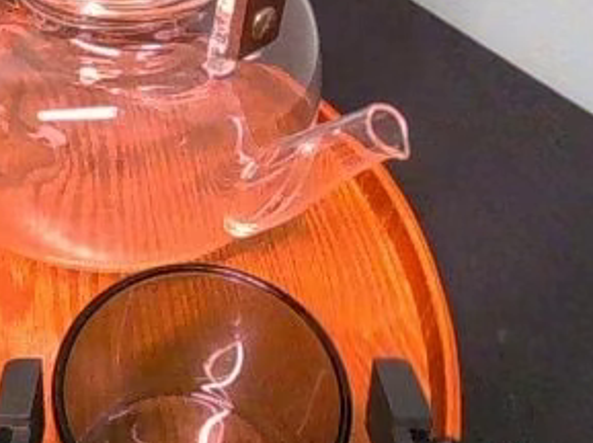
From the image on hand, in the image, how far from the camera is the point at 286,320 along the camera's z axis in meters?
0.20

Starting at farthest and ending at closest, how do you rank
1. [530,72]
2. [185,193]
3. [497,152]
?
[530,72], [497,152], [185,193]

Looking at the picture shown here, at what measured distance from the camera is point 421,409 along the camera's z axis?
173 mm

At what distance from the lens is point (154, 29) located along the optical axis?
224 millimetres

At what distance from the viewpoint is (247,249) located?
29.1cm

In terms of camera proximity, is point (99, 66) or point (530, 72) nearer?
point (99, 66)

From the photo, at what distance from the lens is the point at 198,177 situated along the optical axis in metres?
0.24

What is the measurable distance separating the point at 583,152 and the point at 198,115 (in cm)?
19.7

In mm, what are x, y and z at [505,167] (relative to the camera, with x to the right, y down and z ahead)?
(85, -23, 347)

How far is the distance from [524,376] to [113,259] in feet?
0.45

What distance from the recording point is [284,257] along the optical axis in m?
0.29

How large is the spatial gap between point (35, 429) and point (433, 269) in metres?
0.16

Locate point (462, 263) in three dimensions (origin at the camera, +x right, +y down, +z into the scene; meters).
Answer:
(0.059, 0.014, 0.306)

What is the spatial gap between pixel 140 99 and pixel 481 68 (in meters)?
0.21

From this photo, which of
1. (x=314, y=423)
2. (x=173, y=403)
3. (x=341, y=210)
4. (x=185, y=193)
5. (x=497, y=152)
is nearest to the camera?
(x=314, y=423)

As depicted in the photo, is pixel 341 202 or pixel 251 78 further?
pixel 341 202

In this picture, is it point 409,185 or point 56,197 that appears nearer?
point 56,197

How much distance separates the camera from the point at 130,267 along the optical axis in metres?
0.26

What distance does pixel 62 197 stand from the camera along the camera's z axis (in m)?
0.24

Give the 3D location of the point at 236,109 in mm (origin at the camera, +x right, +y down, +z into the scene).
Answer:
(-18, -33, 236)

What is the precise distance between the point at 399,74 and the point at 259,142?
0.16 metres

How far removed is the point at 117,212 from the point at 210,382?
0.06 meters

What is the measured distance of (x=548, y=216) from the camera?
33.1 cm
